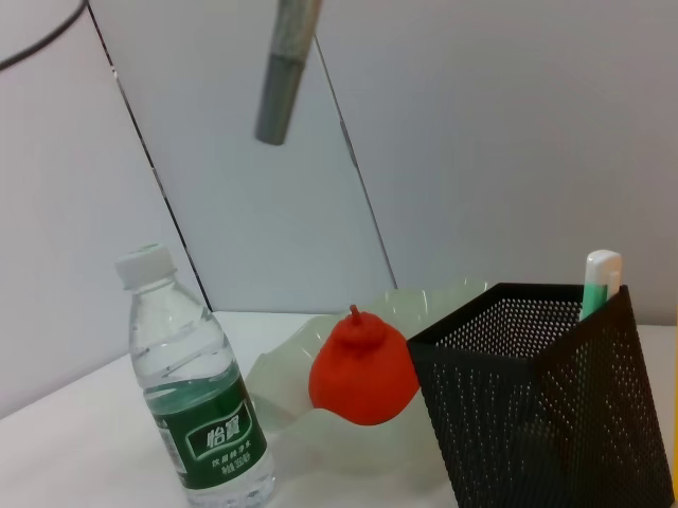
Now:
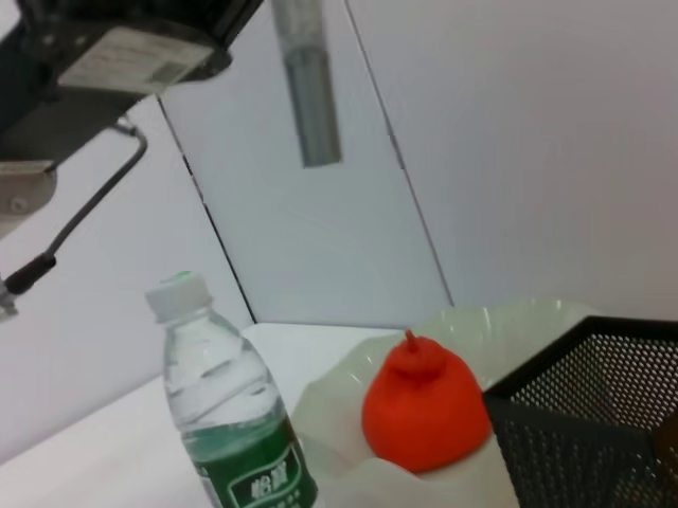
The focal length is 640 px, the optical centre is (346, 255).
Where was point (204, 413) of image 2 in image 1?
[166, 371]
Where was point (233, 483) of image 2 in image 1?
[190, 433]
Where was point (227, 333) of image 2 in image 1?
[189, 302]
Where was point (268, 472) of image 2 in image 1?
[222, 424]
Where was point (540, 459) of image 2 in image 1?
[452, 393]
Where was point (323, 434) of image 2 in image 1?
[274, 398]
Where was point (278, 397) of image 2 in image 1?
[233, 360]
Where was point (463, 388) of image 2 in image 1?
[400, 357]
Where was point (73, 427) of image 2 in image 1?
[29, 407]
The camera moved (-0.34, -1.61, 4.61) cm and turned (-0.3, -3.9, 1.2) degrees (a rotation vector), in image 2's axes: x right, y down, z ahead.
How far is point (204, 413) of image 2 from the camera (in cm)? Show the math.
Match in image 1: (166, 371)
Lens distortion: small
With the camera's turn undone = (166, 371) rotated by (0.3, 3.9, -1.2) degrees = (215, 369)
Parallax in y = 369 - 413 = -44 px
Pixels from centre = 369 - 255 = 114 px
Depth = (focal length * move down - pixels from centre * move ahead) / parallax = (640 * (-1.61) - 114 * 4.61) / (-44) = (-1030.4 - 525.54) / (-44) = -1555.94 / (-44) = 35.4 cm
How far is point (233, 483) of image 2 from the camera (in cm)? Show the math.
Match in image 1: (190, 433)
Lens distortion: small
With the camera's turn undone = (190, 433) rotated by (0.3, 3.9, -1.2) degrees = (239, 430)
Parallax in y = 430 - 483 = -53 px
Pixels from centre = 430 - 255 = 175 px
Depth = (focal length * move down - pixels from centre * move ahead) / parallax = (640 * (-1.61) - 175 * 4.61) / (-53) = (-1030.4 - 806.75) / (-53) = -1837.15 / (-53) = 34.7 cm
